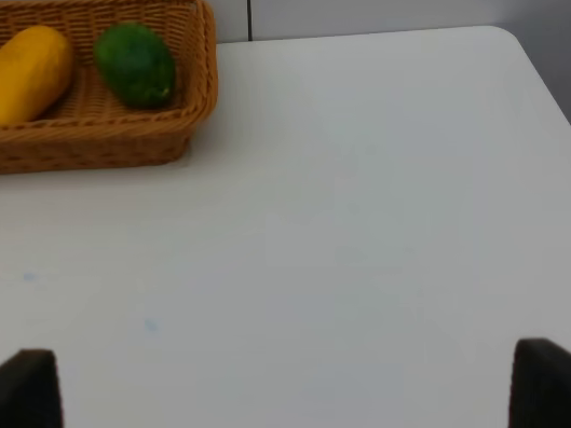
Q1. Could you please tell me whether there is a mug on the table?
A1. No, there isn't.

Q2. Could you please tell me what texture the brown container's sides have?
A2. A woven, wicker-like texture

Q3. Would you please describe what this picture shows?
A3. A mostly empty white tabletop with a brown woven basket at the upper left holding a yellow item and a dark green item, and dark gripper tips at the bottom corners.

Q4. Depth-wise, the spot at (383, 46) or the spot at (170, 242): which comes first?
A4. the spot at (170, 242)

